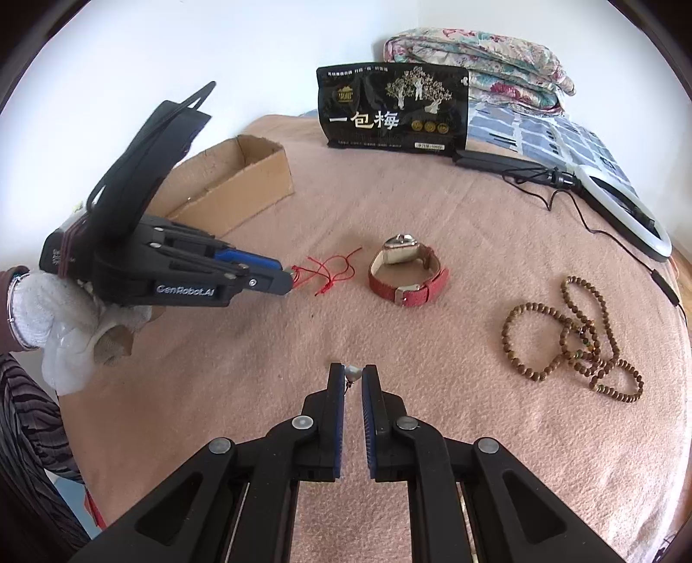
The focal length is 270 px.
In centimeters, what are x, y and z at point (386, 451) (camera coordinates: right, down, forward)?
(1.1, 4.5, 7.1)

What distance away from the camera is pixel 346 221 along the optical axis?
268 mm

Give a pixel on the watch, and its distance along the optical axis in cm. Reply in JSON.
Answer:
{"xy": [407, 273], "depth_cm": 21.9}

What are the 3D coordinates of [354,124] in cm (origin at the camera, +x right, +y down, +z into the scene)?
(1.1, -27.9, 35.4)

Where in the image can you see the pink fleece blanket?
[476,433]

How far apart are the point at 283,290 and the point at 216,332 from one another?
6.9cm

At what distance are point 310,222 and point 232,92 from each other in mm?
518

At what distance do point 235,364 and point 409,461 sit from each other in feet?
0.512

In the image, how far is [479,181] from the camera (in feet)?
0.993

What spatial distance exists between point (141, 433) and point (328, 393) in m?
0.190

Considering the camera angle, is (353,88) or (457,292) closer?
(457,292)

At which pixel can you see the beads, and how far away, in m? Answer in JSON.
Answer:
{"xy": [571, 342], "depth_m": 0.157}

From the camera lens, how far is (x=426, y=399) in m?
0.157

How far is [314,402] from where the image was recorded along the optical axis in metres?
0.091

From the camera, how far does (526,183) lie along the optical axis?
11.81 inches

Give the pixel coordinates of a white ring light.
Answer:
[627, 217]

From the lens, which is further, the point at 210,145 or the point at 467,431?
the point at 210,145

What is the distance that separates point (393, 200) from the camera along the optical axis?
284 mm

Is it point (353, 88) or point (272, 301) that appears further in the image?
point (353, 88)

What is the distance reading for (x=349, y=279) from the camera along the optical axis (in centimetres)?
22.0

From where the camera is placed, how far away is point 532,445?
0.408 feet
